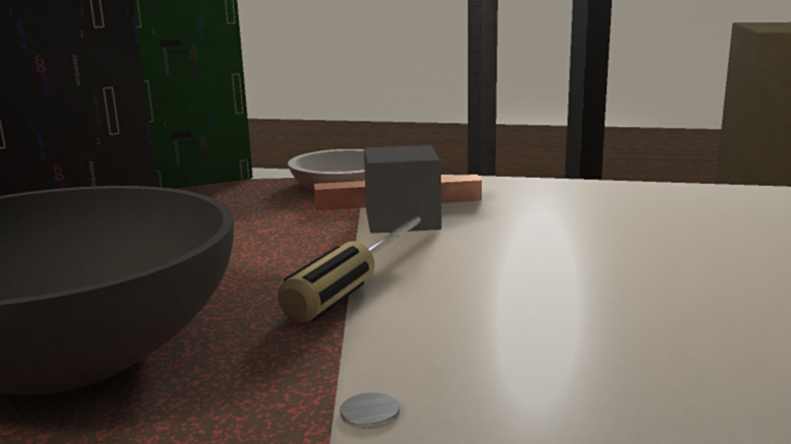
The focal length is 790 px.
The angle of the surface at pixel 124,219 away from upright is 20°.
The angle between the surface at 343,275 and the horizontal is 53°.
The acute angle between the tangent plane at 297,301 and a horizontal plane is 90°.
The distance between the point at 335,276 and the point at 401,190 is 108 mm.
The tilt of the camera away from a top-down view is 73°.
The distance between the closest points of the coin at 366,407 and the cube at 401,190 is 172 mm.
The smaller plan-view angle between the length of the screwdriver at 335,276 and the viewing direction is 26°.
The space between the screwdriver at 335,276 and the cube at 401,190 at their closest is 12 mm.
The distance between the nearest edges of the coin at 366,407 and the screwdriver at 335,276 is 58 mm.
